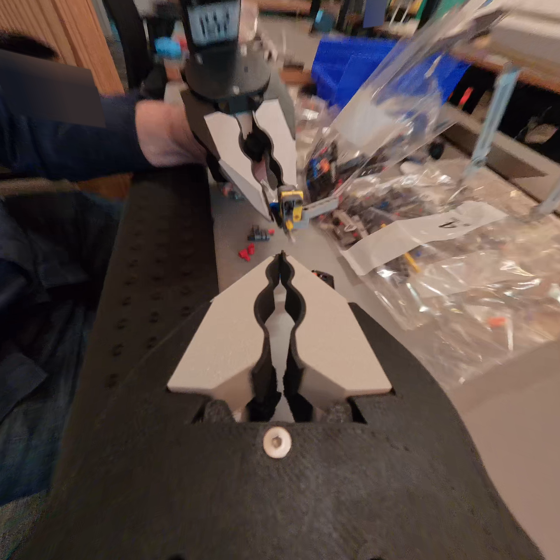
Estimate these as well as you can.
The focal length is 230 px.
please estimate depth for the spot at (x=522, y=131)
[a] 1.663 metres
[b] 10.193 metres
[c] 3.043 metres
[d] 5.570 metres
[a]

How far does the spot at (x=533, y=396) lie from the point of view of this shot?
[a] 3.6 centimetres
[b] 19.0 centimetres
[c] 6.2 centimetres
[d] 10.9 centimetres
[b]

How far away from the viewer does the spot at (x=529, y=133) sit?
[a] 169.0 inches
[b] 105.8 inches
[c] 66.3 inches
[c]

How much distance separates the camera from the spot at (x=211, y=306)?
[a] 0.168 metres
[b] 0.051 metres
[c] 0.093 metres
[c]

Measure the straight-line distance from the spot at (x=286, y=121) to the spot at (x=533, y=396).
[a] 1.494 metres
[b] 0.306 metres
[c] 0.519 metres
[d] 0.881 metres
[b]

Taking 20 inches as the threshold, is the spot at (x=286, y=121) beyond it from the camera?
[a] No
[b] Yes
[a]

